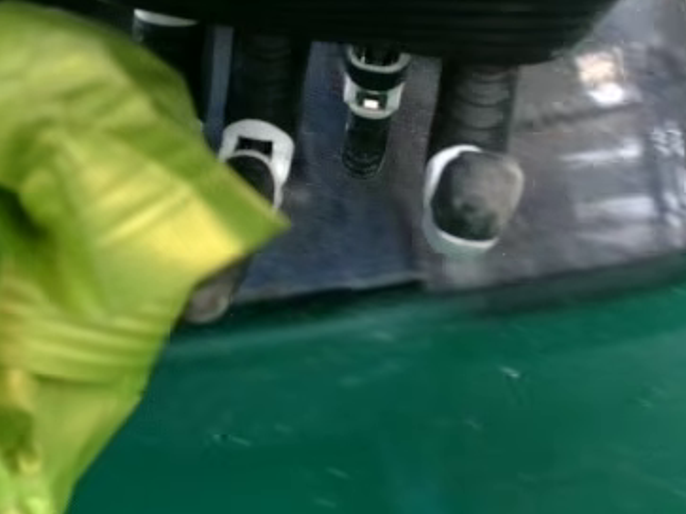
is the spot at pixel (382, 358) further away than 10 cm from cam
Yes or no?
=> Yes
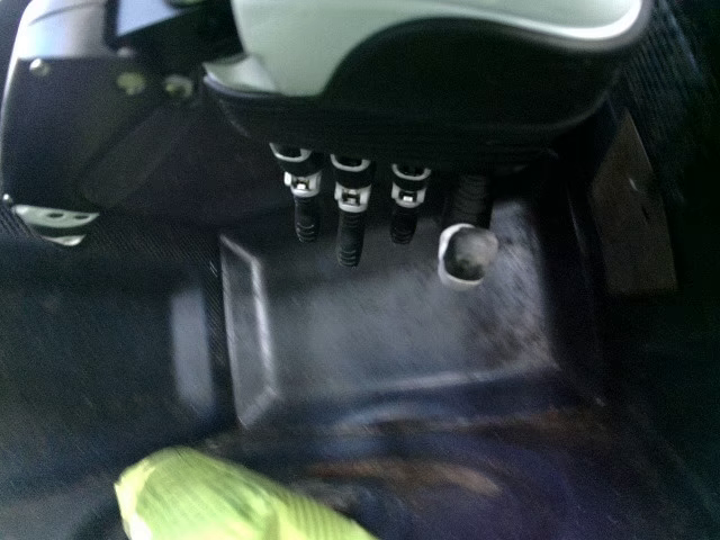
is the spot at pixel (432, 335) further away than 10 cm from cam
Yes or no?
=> Yes
